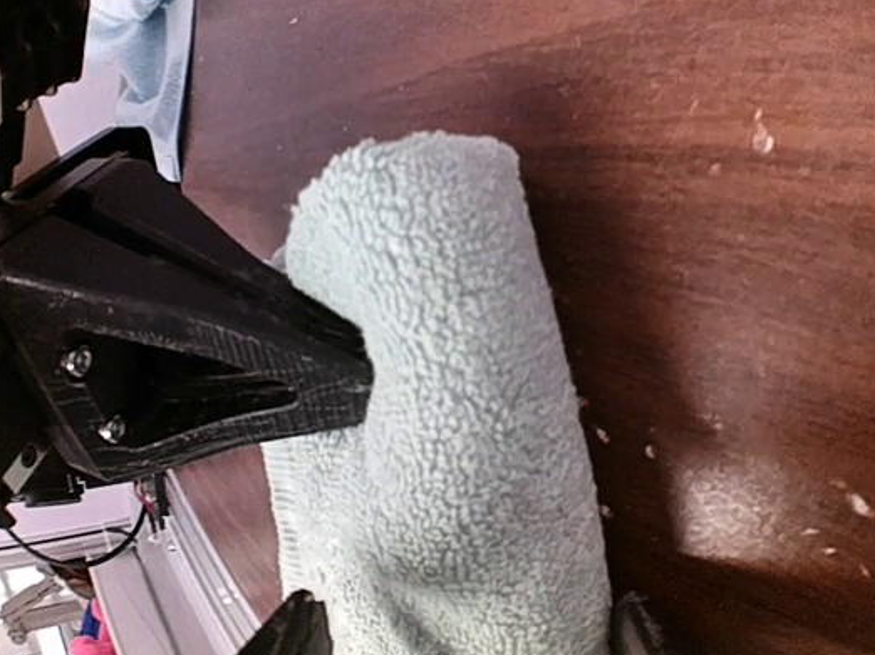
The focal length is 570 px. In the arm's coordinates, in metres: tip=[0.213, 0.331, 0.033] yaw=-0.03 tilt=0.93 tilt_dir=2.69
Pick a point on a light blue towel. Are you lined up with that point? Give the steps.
Light blue towel: pixel (141, 17)
Spot straight below the gripper: (466, 619)
Gap right in the image ≈ -0.315 m
Gap up in the image ≈ 0.243 m
Image right, in the arm's axes = (cos(yaw), sin(yaw)) = (cos(-0.03), sin(-0.03)) = (1.000, -0.030)
Image up, in the arm's axes = (-sin(yaw), cos(yaw)) = (0.030, 1.000)
Move = gap right × image right + gap up × image up = -0.315 × (1.000, -0.030) + 0.243 × (0.030, 1.000) = (-0.308, 0.252) m
Target = tip + move = (0.213, 0.331) + (-0.308, 0.252) = (-0.095, 0.583) m
Length of the move = √((-0.308)² + 0.252²) = 0.398 m
Lined up (within 0.02 m)? 0.398 ≥ 0.02, so no
